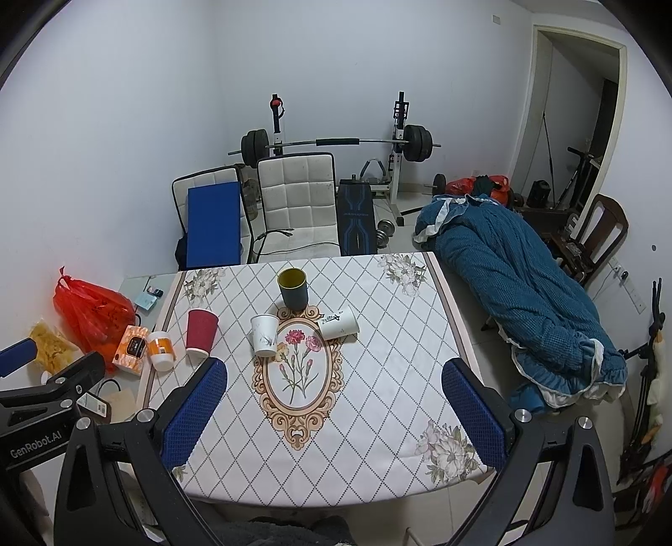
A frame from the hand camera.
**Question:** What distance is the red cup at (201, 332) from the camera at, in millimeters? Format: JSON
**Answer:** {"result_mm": 607}

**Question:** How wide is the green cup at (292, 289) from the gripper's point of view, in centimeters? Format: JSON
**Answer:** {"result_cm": 6.8}

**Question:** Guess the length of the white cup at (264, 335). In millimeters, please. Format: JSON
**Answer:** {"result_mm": 106}

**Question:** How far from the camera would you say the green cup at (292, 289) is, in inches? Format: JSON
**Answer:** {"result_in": 25.2}

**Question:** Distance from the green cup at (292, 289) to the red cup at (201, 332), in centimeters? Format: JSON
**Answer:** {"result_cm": 27.0}

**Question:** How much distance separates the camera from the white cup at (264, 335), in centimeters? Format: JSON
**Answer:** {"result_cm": 60.5}

